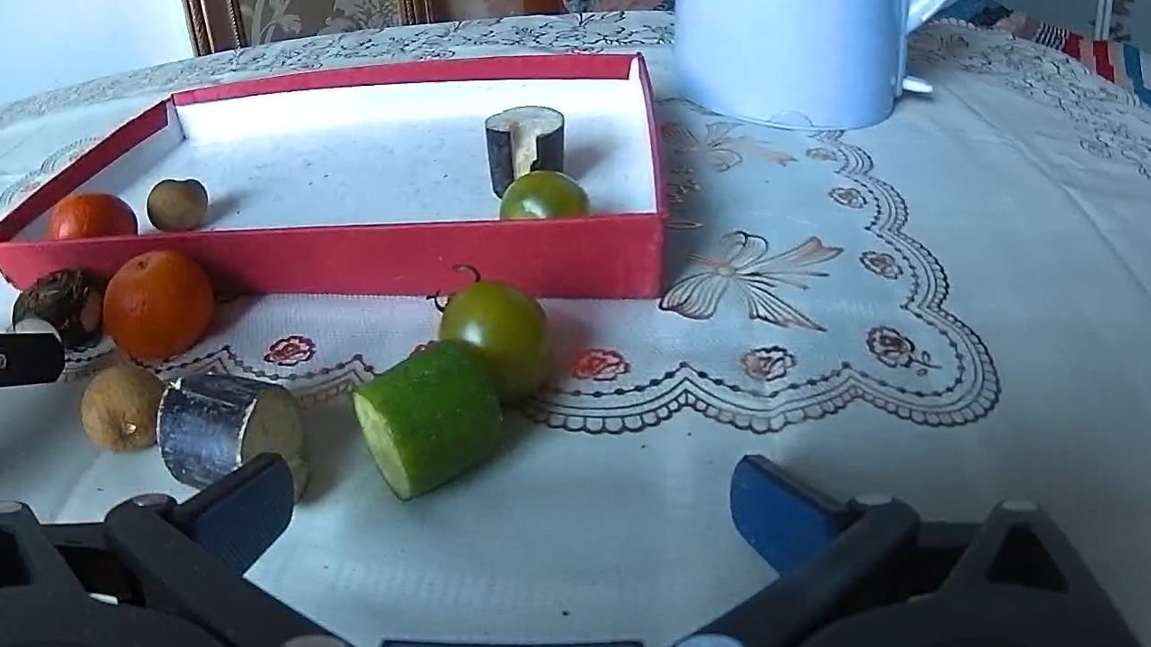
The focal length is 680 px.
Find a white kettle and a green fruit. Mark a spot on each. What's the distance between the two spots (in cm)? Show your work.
White kettle: at (796, 6), depth ≈ 32.7 cm
Green fruit: at (540, 194), depth ≈ 23.9 cm
Offset across the image ≈ 19.3 cm
Depth offset = 32.7 - 23.9 = 8.8 cm
Total distance = √(offset across the image² + depth offset²) = √(19.3² + 8.8²) = 21.2 cm
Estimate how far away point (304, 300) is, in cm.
24.8
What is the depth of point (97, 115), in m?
0.54
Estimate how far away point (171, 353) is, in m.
0.22
